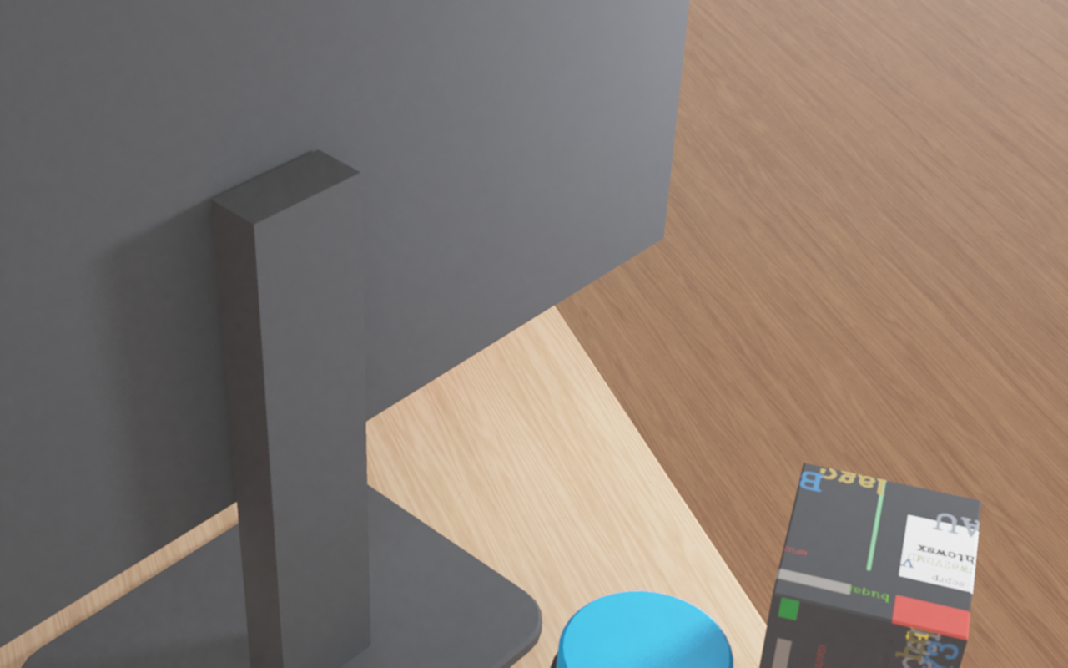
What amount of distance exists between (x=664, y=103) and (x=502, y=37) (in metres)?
0.151

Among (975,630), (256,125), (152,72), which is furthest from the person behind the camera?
(975,630)

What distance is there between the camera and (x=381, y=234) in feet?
2.367

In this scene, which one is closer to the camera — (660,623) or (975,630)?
(660,623)

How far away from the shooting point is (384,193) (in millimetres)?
711

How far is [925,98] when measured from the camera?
3.183m

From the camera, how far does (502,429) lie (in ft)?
3.167

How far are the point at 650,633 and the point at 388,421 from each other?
1.146 feet

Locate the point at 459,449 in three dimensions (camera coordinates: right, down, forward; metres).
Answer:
(-0.043, 0.067, 0.949)

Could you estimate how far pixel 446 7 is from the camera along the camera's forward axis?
0.689 metres

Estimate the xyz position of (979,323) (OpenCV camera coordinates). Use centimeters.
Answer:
(69.9, -1.6, 258.1)

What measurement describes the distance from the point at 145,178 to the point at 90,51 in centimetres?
5.9

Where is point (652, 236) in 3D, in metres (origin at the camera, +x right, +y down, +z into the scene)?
(0.065, -0.053, 0.904)

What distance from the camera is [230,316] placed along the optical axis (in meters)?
0.658

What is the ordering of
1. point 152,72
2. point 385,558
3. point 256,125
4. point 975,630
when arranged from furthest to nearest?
1. point 975,630
2. point 385,558
3. point 256,125
4. point 152,72

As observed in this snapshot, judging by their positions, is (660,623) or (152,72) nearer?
(152,72)

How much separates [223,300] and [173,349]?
28 mm

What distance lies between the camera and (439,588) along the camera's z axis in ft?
2.771

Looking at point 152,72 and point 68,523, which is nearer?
point 152,72

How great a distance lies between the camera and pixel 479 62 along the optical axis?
0.722m

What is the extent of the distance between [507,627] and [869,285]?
1.923 metres

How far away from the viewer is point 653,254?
2.700 meters
